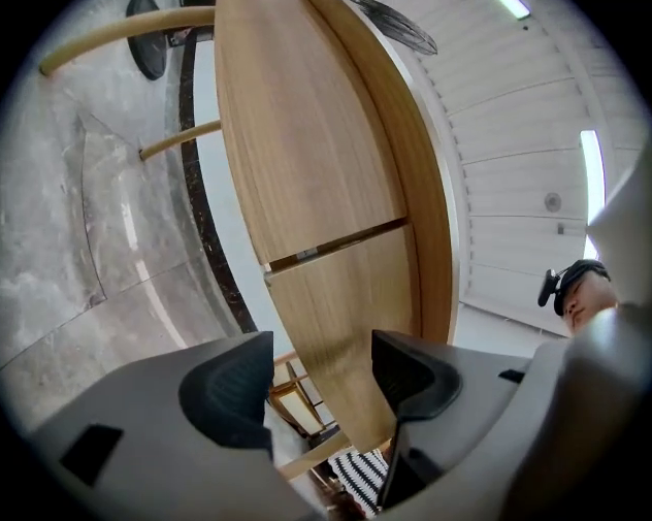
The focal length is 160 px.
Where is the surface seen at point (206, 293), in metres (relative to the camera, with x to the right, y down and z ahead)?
(-0.723, 0.207, 0.820)

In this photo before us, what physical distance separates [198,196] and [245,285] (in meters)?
0.655

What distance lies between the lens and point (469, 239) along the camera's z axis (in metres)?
1.966

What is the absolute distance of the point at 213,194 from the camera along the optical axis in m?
0.804

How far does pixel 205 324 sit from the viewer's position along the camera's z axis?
75.2cm

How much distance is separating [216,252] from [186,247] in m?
0.193

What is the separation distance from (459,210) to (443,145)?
39.13 inches

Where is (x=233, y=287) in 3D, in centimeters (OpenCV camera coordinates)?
(-58.0, 17.3, 90.5)

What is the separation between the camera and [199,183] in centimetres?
79.9

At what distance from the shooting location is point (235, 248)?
86.8 centimetres

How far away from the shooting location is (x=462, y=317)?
6.938 ft

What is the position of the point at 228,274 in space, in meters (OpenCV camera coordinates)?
(-0.615, 0.096, 0.904)

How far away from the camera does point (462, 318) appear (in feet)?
6.874

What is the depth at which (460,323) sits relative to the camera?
2017 millimetres

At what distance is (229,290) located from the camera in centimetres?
89.6
